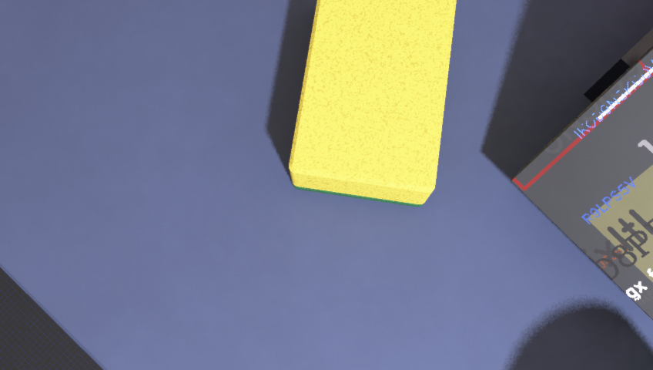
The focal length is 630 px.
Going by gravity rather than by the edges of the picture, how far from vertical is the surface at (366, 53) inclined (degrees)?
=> about 90 degrees
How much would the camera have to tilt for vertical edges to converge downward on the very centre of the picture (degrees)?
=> about 14 degrees
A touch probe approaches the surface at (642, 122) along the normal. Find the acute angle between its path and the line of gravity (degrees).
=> about 41 degrees
